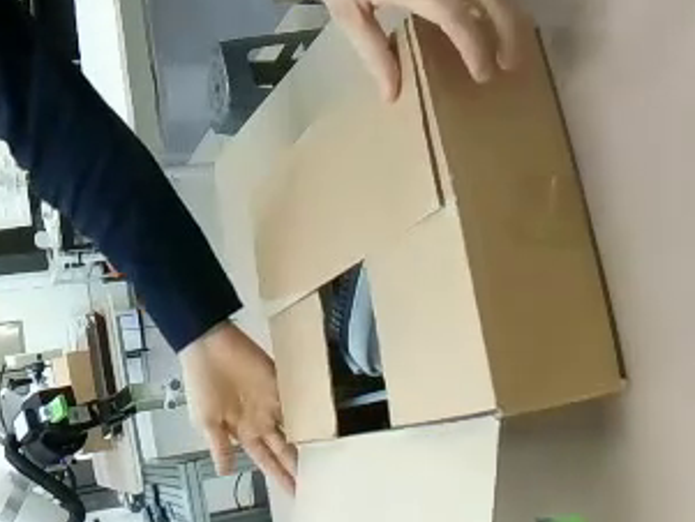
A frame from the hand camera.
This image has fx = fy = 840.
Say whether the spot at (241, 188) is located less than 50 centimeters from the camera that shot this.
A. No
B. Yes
A
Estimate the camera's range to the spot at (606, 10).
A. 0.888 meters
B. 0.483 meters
B
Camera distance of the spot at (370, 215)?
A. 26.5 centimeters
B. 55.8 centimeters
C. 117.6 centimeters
B
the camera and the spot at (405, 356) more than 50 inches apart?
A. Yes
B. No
B
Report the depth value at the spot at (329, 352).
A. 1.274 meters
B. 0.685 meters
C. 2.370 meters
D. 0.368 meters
B
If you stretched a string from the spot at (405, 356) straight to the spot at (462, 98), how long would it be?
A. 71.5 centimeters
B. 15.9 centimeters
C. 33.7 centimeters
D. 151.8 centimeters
B
